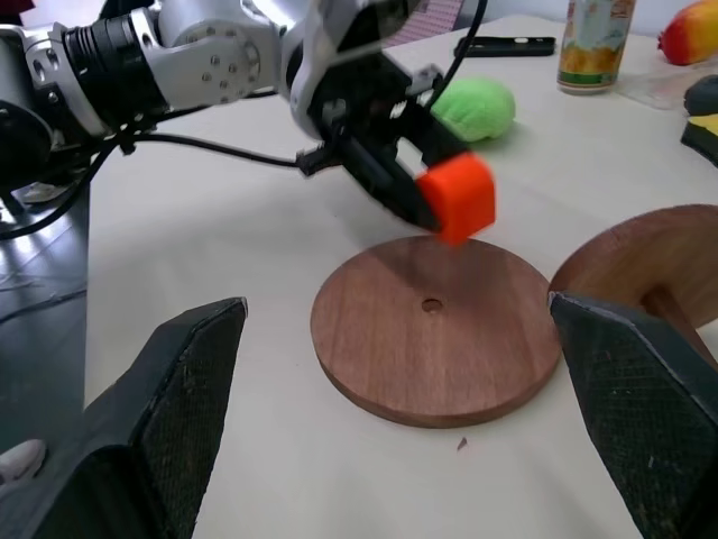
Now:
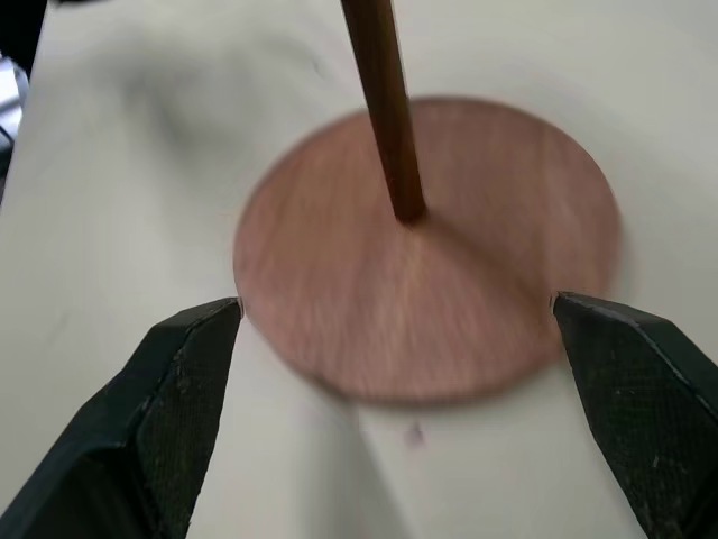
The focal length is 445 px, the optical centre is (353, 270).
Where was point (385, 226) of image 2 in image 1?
[417, 315]
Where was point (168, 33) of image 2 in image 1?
[205, 190]
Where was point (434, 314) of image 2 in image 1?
[463, 365]
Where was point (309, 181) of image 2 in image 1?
[355, 289]
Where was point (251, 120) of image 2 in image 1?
[292, 252]
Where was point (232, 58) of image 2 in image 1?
[265, 209]
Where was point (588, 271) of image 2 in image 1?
[551, 333]
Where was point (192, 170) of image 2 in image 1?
[253, 286]
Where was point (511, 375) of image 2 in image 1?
[519, 394]
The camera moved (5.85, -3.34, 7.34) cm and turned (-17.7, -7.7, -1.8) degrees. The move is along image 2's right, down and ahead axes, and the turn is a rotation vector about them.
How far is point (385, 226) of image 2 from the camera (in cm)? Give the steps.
Same point in image 1: (417, 315)
Lens distortion: small
Without the rotation = (417, 315) rotated by (17.7, 7.7, 1.8) degrees = (482, 178)
Shift in x = 482 - 385 = 97 px
Pixels from centre = 482 - 353 = 129 px
Depth = (focal length * move right - pixels from centre * move ahead) / shift = (445 * 5.85 - 129 * 7.34) / 97 = (2603.25 - 946.86) / 97 = 1656.39 / 97 = 17.1 cm
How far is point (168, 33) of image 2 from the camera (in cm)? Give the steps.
Same point in image 1: (205, 190)
Lens distortion: small
Without the rotation = (205, 190) rotated by (17.7, 7.7, 1.8) degrees = (262, 36)
Shift in x = 262 - 168 = 94 px
Pixels from centre = 262 - 353 = -91 px
Depth = (focal length * move right - pixels from centre * move ahead) / shift = (445 * 5.85 - (-91) * 7.34) / 94 = (2603.25 - (-667.94)) / 94 = 3271.19 / 94 = 34.8 cm
